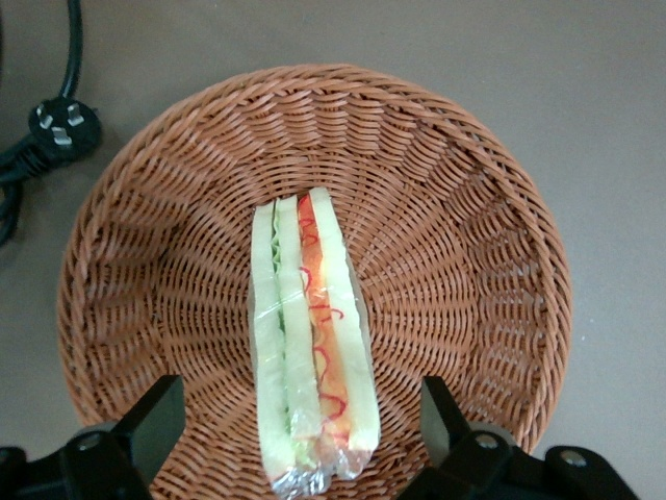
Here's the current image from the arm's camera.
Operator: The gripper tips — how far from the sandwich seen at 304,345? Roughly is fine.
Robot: About 2cm.
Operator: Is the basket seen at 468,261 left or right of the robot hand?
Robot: Right, that's it.
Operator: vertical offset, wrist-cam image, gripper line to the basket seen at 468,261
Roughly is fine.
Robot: Approximately 3cm up.
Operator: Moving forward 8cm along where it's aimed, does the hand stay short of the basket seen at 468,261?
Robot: Yes
